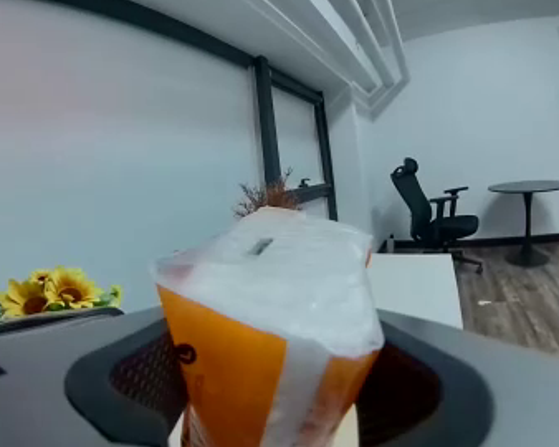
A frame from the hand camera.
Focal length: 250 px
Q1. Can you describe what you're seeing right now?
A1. I see an orange and white plastic-wrapped package close up between dark gripper fingers, with sunflowers to the left and a black office chair and a round table in the background of a white-walled room.

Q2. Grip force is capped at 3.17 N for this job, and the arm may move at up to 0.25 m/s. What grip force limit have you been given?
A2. My grip force is capped at 3.17 N.

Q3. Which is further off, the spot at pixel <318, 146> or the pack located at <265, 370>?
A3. The spot at pixel <318, 146>

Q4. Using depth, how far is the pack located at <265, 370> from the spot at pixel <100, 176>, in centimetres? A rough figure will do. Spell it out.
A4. Ninety-five centimetres

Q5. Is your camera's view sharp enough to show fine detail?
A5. No, the picture looks rather soft, with fine detail smeared.

